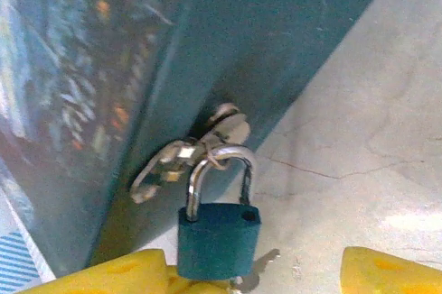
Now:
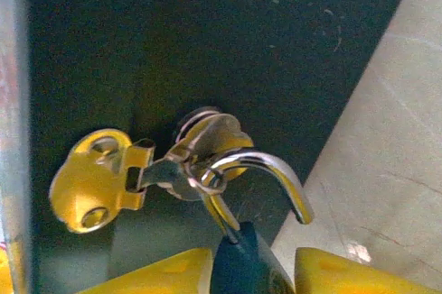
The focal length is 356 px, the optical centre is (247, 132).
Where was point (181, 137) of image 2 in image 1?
moved
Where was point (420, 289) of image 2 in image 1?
on the gripper
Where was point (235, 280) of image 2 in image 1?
moved
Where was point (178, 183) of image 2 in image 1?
moved
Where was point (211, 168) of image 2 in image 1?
moved
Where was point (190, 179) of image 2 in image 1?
moved
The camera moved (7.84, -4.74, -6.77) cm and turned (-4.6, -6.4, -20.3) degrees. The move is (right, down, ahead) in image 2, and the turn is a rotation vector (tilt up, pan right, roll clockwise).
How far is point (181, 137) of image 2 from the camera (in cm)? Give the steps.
In image 1: it moved, so can't triangulate
Depth by eye ≈ 6.7 cm
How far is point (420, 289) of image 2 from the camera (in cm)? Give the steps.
In image 1: it moves with the camera, so can't triangulate
Depth by eye ≈ 6.7 cm
